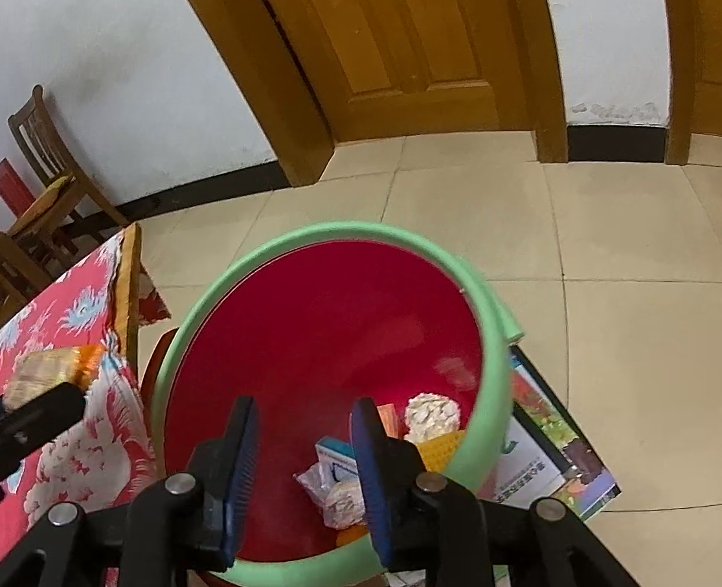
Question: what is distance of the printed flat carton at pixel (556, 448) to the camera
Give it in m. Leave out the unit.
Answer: 0.361

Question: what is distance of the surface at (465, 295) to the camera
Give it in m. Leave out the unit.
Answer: 0.224

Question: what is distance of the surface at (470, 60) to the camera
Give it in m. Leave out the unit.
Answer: 1.131

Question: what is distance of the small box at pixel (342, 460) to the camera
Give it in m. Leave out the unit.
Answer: 0.380

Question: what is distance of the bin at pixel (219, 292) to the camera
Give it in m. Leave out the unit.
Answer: 0.305

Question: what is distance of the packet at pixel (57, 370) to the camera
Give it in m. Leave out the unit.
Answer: 0.141

